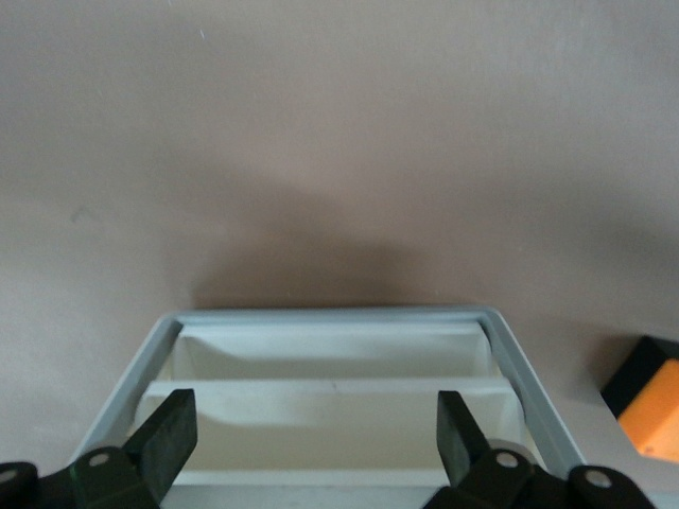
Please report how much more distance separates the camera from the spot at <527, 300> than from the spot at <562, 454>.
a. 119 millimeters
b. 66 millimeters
a
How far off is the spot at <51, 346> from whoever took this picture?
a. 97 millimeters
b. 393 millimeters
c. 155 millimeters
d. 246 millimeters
b
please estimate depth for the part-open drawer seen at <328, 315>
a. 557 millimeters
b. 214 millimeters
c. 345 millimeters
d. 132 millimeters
c
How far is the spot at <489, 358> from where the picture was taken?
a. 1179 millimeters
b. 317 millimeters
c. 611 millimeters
b
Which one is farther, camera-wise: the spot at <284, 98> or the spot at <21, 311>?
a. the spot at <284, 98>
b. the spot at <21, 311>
b
